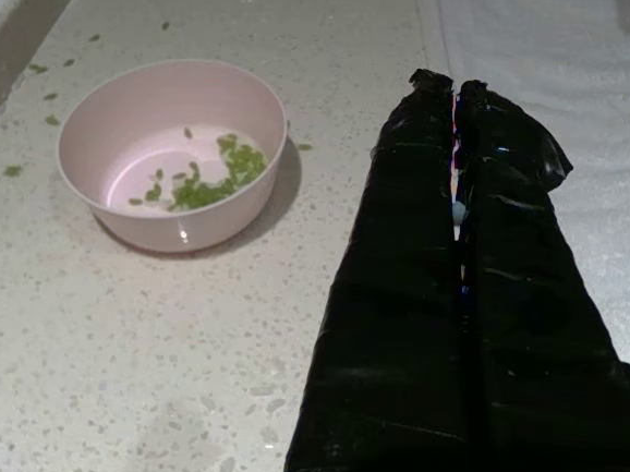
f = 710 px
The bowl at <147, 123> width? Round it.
12 cm
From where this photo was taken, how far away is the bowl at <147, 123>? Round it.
42 cm
